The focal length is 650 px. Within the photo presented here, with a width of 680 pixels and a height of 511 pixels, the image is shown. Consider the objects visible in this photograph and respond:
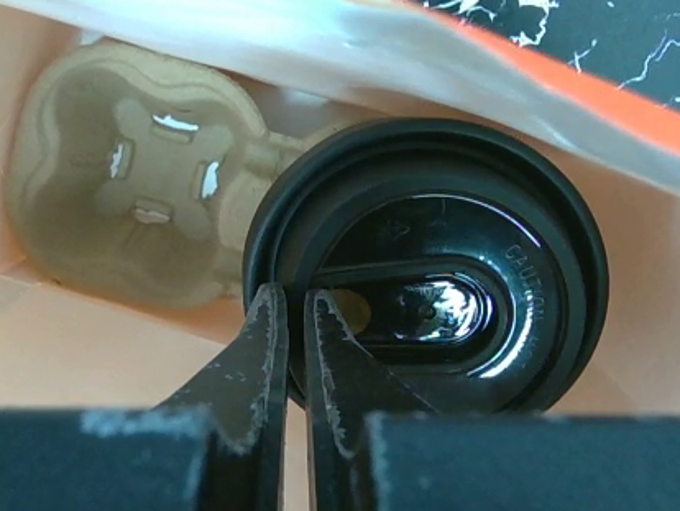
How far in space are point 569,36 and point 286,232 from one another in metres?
0.205

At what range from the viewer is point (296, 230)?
0.152m

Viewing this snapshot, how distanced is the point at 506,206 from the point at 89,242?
0.653 feet

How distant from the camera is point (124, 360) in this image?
0.245 metres

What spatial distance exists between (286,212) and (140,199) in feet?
0.578

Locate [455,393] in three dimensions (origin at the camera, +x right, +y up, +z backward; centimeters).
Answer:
(2.8, -3.3, -15.9)

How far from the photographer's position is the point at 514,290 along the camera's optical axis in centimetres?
15.5

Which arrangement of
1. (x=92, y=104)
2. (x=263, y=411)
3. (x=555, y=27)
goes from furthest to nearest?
(x=555, y=27) → (x=92, y=104) → (x=263, y=411)

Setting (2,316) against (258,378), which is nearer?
(258,378)

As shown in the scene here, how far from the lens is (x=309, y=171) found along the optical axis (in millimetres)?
151

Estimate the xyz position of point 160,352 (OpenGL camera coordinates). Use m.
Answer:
(-0.072, -0.038, -0.254)

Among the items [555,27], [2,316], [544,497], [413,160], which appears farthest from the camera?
[555,27]

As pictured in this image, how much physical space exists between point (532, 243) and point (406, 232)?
29 millimetres

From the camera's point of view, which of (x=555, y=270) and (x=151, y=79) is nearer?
(x=555, y=270)

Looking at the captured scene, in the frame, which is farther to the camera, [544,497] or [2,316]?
[2,316]

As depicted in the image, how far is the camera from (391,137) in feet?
0.491

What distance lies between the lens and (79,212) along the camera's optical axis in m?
0.283

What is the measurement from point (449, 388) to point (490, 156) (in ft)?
0.185

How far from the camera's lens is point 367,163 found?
0.151m

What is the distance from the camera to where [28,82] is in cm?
25.1

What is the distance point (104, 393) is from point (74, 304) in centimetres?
5.5

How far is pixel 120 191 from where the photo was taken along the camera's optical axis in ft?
1.003

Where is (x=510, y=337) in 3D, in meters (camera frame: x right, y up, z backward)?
(0.040, -0.019, -0.157)
